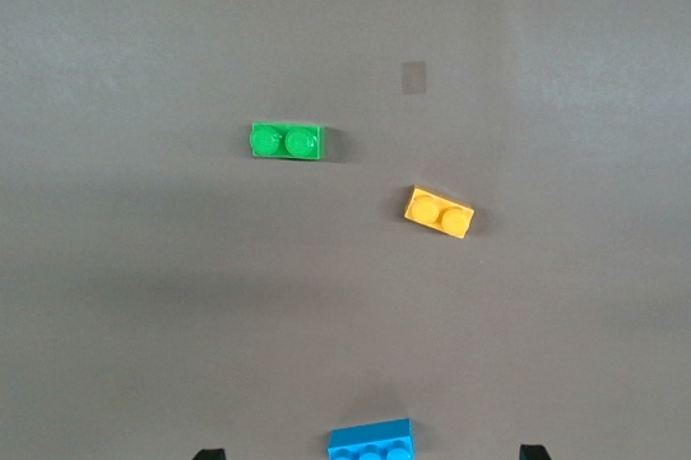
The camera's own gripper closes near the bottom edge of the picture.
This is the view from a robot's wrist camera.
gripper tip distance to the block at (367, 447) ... 0.410 metres
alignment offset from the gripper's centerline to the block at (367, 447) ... left: 0.034 metres and down: 0.170 metres
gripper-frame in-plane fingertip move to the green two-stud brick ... left: 0.093 metres and up: 0.152 metres
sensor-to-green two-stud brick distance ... 0.448 metres
